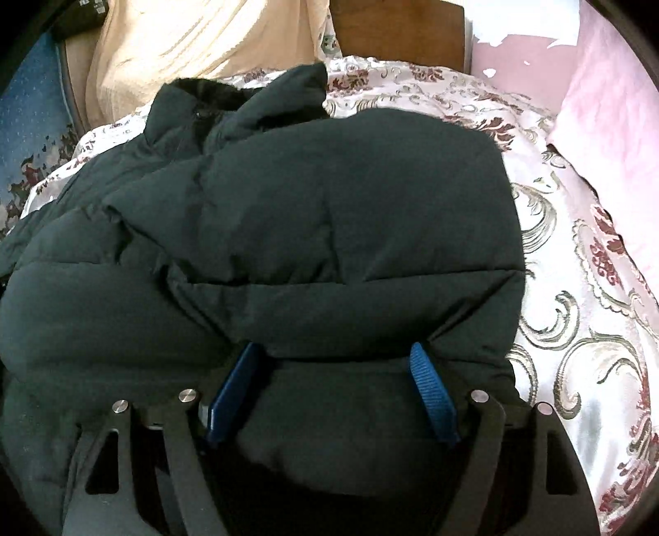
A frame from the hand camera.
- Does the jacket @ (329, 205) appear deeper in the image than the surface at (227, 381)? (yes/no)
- yes
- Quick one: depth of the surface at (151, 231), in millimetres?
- It's 121 millimetres away.
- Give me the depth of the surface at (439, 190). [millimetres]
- I'd say 114 millimetres.
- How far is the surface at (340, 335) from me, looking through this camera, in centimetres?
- Around 11 centimetres.
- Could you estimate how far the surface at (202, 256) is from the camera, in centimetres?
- That's 12 centimetres.
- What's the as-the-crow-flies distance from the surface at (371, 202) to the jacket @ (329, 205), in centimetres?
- I'd say 2 centimetres.
